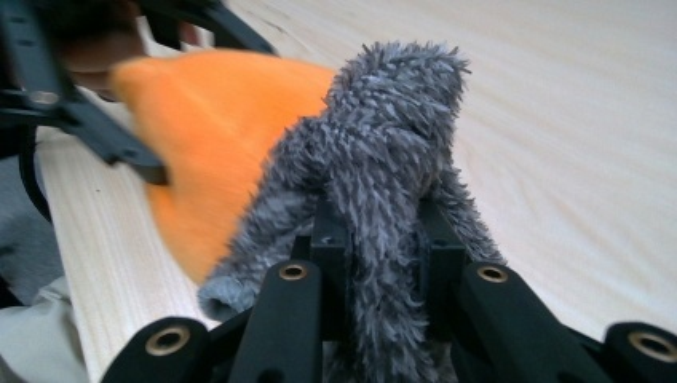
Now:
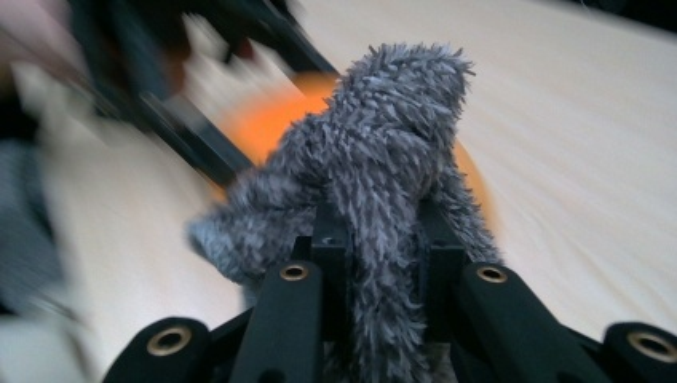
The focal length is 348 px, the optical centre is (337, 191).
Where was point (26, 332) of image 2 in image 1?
[31, 320]
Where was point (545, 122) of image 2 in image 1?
[522, 78]
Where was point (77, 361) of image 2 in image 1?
[79, 343]
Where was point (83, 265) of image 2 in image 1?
[70, 246]
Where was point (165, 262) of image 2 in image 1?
[146, 237]
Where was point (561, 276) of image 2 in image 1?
[534, 222]
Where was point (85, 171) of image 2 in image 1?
[73, 162]
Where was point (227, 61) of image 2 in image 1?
moved
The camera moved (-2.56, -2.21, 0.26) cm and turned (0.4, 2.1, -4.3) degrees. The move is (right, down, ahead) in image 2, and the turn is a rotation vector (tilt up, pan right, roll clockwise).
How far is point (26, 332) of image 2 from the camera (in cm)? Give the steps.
In image 1: (31, 320)
Lens distortion: small
With the camera's turn undone = (31, 320) rotated by (-0.4, -2.1, 4.3) degrees = (-3, 303)
Disparity in x = -3 - 26 = -29 px
Pixels from centre = -3 - 337 = -340 px
Depth = (focal length * move right - pixels from centre * move ahead) / disparity = (348 * (-2.56) - (-340) * 0.26) / (-29) = (-890.88 - (-88.4)) / (-29) = -802.48 / (-29) = 27.7 cm
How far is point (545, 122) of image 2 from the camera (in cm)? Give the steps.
In image 1: (522, 78)
Lens distortion: small
With the camera's turn undone = (522, 78) rotated by (-0.4, -2.1, 4.3) degrees = (513, 96)
Disparity in x = 513 - 545 = -32 px
Pixels from centre = 513 - 337 = 176 px
Depth = (focal length * move right - pixels from centre * move ahead) / disparity = (348 * (-2.56) - 176 * 0.26) / (-32) = (-890.88 - 45.76) / (-32) = -936.64 / (-32) = 29.3 cm
